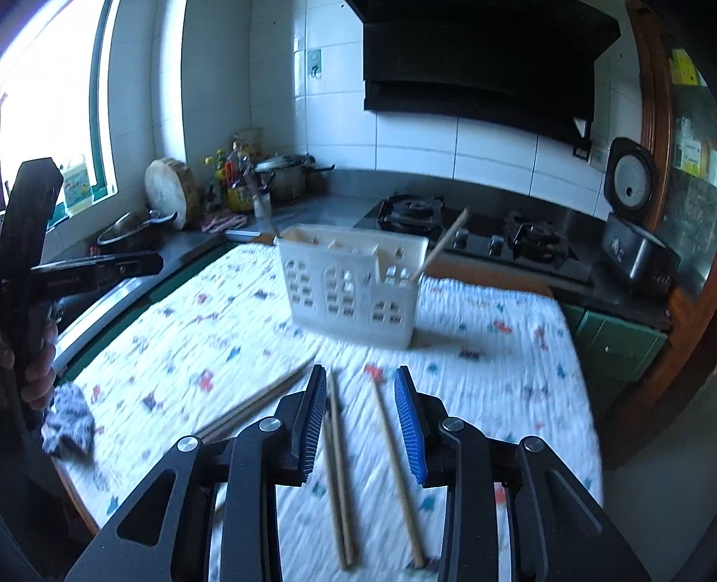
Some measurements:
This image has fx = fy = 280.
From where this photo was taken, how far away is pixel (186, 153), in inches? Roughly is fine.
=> approx. 33 inches
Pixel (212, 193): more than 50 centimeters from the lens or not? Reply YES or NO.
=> YES
